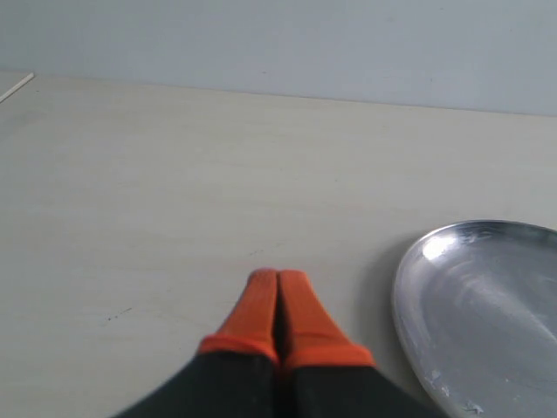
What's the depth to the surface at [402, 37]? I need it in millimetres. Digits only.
592
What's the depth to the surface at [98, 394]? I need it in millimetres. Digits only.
268
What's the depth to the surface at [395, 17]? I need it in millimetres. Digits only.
574
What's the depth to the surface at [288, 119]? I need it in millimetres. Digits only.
584
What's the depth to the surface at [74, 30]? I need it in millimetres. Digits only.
592
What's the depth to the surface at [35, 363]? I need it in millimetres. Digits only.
280
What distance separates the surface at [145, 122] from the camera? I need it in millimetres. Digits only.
544
